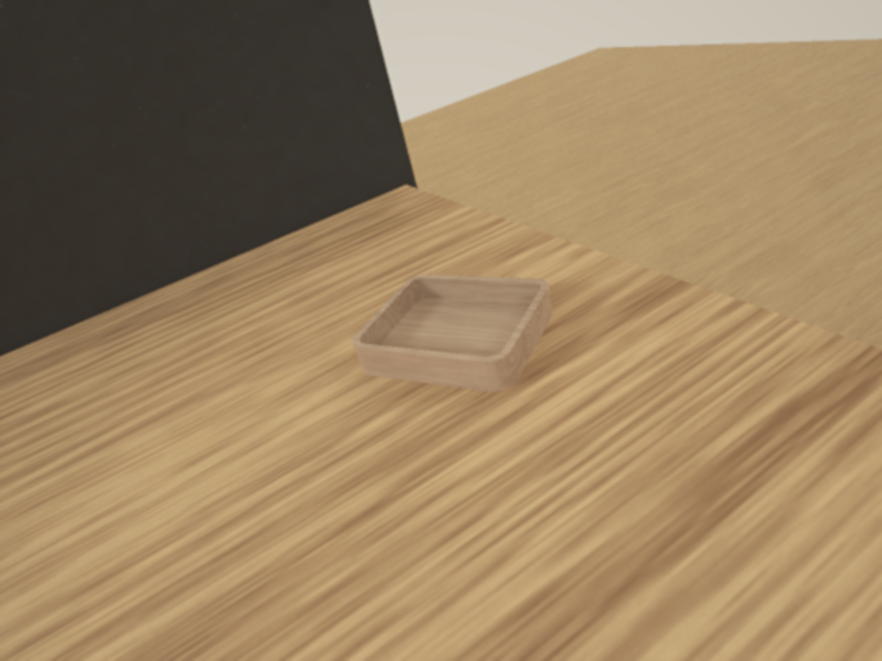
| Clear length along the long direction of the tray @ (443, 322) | 0.09 m |
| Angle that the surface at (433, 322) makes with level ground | 0 deg |
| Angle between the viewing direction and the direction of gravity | 58 deg |
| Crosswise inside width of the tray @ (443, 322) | 0.07 m |
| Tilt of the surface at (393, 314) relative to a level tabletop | 88 deg |
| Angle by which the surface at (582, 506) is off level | 0 deg |
